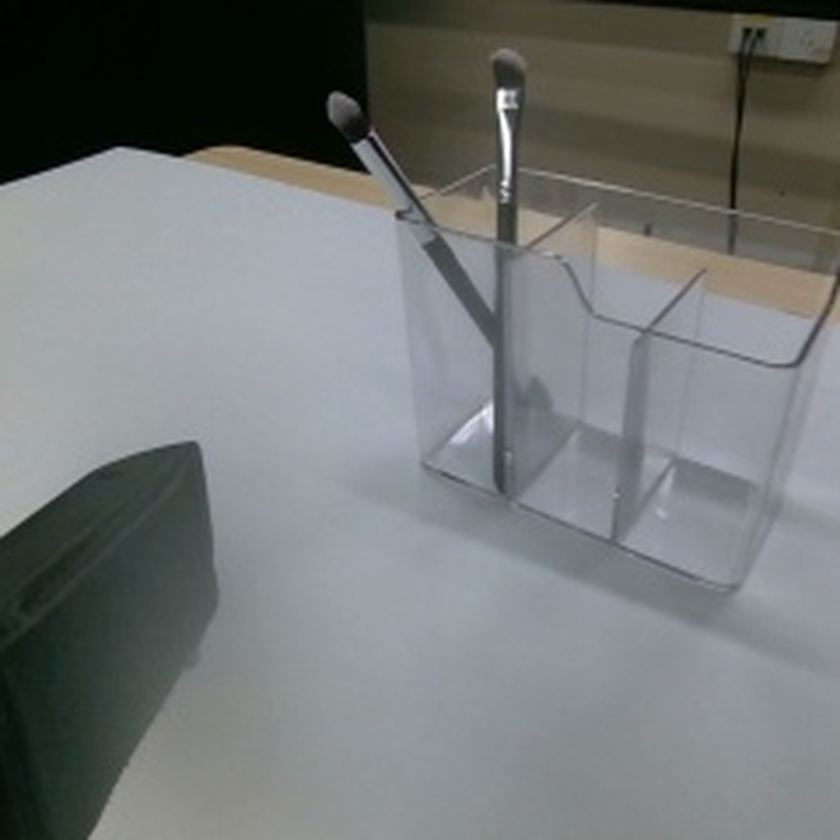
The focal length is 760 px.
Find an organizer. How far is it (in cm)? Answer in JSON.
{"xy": [617, 337], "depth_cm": 21.1}
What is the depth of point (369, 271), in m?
0.432
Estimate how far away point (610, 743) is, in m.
0.200
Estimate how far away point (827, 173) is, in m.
1.380
